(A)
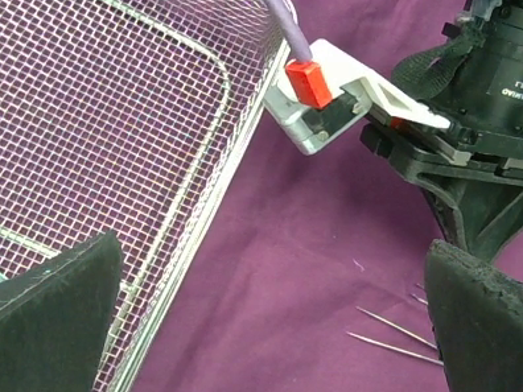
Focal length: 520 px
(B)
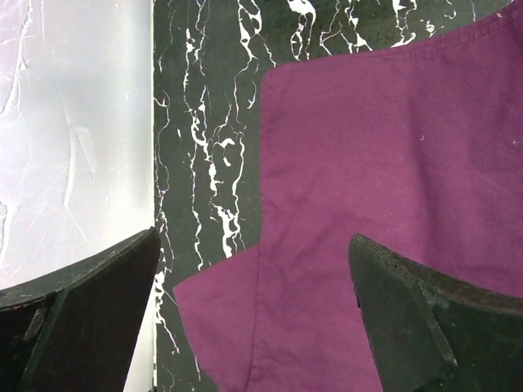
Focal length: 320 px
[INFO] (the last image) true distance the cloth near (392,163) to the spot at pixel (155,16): 31.4 centimeters
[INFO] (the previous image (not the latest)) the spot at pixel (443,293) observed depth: 13.1 centimeters
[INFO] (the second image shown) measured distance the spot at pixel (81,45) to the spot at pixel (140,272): 29.5 centimeters
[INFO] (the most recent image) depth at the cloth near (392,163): 27.7 centimeters
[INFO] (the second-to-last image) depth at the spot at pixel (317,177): 34.2 centimeters
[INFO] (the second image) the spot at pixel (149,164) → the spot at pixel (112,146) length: 4.5 centimeters
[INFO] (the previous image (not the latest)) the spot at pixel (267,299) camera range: 32.2 centimeters
